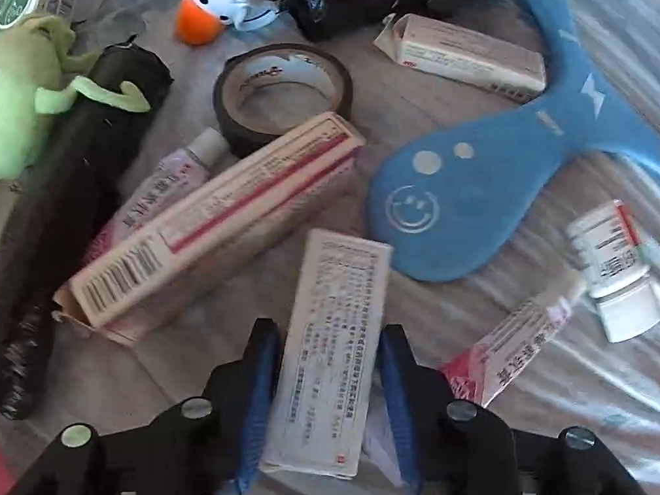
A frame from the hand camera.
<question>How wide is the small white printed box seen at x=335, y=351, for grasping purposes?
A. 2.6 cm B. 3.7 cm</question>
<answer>A</answer>
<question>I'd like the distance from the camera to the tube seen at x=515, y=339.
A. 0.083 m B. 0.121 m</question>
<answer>B</answer>
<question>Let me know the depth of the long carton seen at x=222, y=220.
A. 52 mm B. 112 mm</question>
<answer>B</answer>
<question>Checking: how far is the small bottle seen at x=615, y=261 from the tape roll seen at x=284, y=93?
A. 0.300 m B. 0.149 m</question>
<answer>B</answer>
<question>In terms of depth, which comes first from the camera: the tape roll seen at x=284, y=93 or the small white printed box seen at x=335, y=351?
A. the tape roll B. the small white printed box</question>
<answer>B</answer>
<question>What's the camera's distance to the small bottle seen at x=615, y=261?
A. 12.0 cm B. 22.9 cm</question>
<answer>A</answer>
